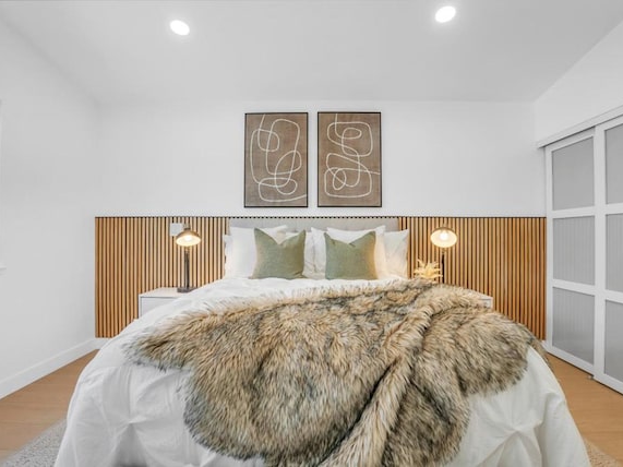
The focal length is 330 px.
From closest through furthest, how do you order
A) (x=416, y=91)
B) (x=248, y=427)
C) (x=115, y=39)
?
(x=248, y=427)
(x=115, y=39)
(x=416, y=91)

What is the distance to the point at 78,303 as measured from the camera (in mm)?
3152

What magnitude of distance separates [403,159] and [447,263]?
115cm

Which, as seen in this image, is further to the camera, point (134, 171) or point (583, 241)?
point (134, 171)

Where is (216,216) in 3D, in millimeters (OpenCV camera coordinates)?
(-971, -173, 3427)

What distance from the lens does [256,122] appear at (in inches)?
135

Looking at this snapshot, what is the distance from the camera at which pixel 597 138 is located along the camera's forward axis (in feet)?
8.88

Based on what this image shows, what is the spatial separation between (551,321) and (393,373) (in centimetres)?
301

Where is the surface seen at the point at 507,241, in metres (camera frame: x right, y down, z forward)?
(1.99, 0.08, 3.39)

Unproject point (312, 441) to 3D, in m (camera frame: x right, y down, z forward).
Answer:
(0.00, 0.68, 1.09)

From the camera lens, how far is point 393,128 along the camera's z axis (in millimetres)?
3432

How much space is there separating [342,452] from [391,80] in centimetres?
300

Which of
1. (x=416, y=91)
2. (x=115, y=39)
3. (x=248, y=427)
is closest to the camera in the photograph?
(x=248, y=427)

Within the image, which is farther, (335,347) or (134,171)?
(134,171)

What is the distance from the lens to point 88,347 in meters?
3.29

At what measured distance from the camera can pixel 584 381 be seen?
104 inches

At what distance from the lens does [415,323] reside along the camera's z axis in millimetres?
1329

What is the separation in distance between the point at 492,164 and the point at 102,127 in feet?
13.2

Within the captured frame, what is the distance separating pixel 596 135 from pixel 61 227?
4583 mm

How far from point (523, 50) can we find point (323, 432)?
319 centimetres

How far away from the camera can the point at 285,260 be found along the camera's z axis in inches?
107

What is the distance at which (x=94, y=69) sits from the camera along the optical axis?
296 cm

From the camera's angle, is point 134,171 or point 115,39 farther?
point 134,171
